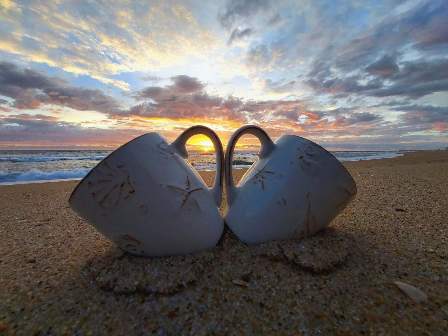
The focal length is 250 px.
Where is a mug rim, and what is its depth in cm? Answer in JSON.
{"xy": [103, 160], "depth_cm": 18.8}
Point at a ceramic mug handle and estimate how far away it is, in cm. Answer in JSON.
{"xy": [217, 152], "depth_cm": 24.7}
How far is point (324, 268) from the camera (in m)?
0.19
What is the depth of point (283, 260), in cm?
20.6
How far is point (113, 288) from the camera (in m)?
0.18
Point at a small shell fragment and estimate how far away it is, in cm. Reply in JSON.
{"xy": [411, 291], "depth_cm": 16.9}
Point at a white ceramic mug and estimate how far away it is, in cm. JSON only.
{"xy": [153, 197], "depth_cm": 19.4}
